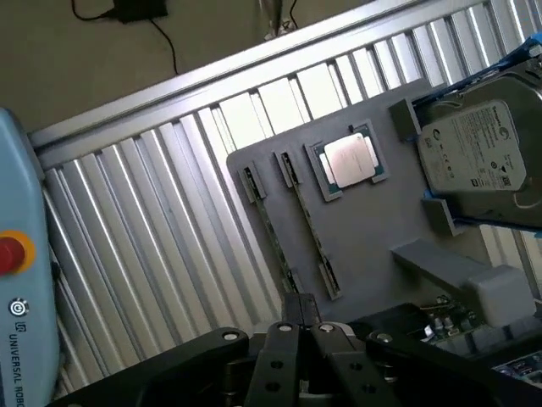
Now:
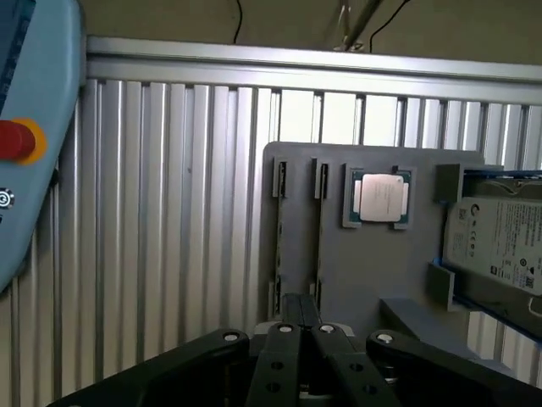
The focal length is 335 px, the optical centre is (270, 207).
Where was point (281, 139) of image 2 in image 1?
[238, 147]
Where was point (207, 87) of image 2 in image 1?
[152, 131]
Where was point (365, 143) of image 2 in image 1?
[315, 117]
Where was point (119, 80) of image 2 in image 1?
[74, 160]
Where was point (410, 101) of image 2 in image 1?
[338, 60]
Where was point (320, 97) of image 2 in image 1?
[257, 94]
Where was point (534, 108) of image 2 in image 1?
[457, 15]
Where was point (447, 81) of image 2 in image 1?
[365, 27]
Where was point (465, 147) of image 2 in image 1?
[408, 79]
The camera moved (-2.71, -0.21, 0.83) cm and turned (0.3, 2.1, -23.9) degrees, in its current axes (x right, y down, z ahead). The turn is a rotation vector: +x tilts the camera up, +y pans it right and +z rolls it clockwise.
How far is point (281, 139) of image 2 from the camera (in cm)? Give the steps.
In image 1: (238, 147)
Lens distortion: small
With the camera's turn undone = (238, 147) rotated by (-0.3, -2.1, 23.9) degrees = (253, 138)
Disparity in x = 253 - 281 = -28 px
Pixels from centre = 253 - 270 = -17 px
Depth = (focal length * move right - pixels from centre * move ahead) / disparity = (335 * (-2.71) - (-17) * 0.83) / (-28) = (-907.85 - (-14.11)) / (-28) = -893.74 / (-28) = 31.9 cm
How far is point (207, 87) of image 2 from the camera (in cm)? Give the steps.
In image 1: (152, 131)
Lens distortion: small
With the camera's turn undone = (152, 131) rotated by (-0.3, -2.1, 23.9) degrees = (180, 88)
Disparity in x = 180 - 207 = -27 px
Pixels from centre = 180 - 270 = -90 px
Depth = (focal length * move right - pixels from centre * move ahead) / disparity = (335 * (-2.71) - (-90) * 0.83) / (-27) = (-907.85 - (-74.7)) / (-27) = -833.15 / (-27) = 30.9 cm
